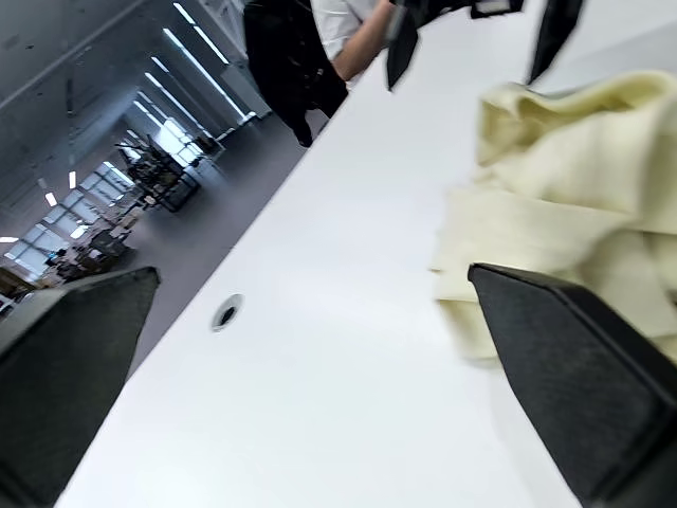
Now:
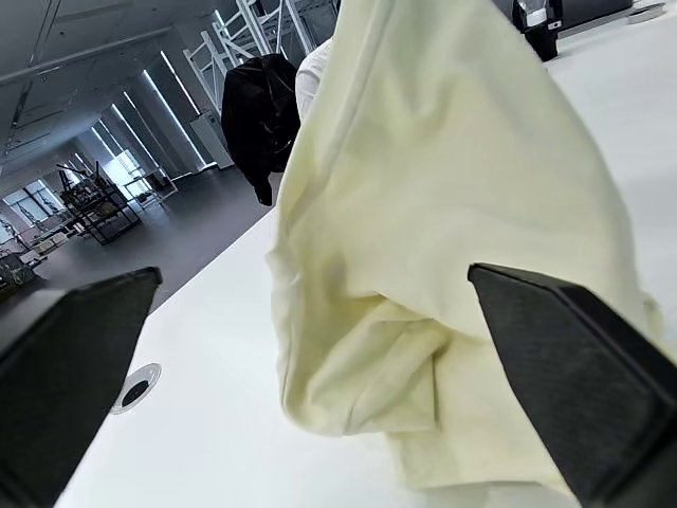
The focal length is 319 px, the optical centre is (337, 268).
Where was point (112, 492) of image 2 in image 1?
[228, 382]
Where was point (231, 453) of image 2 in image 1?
[307, 345]
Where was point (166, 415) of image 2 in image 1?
[255, 328]
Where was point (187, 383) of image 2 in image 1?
[266, 305]
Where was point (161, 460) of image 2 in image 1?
[258, 358]
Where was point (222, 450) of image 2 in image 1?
[300, 344]
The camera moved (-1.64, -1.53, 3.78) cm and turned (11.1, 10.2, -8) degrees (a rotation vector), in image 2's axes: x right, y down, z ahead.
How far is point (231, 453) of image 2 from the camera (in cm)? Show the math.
Same point in image 1: (307, 345)
Lens distortion: small
With the camera's turn undone = (307, 345) rotated by (-11.1, -10.2, 8) degrees = (227, 409)
Disparity in y = 409 - 453 = -44 px
Pixels from centre = 409 - 268 = 141 px
Depth = (focal length * move down - pixels from centre * move ahead) / disparity = (319 * (-1.53) - 141 * 3.78) / (-44) = (-488.07 - 532.98) / (-44) = -1021.05 / (-44) = 23.2 cm
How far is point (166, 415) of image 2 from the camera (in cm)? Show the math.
Same point in image 1: (255, 328)
Lens distortion: small
With the camera's turn undone = (255, 328) rotated by (-11.1, -10.2, 8) degrees = (171, 384)
Disparity in y = 384 - 415 = -31 px
Pixels from centre = 384 - 268 = 116 px
Depth = (focal length * move down - pixels from centre * move ahead) / disparity = (319 * (-1.53) - 116 * 3.78) / (-31) = (-488.07 - 438.48) / (-31) = -926.55 / (-31) = 29.9 cm
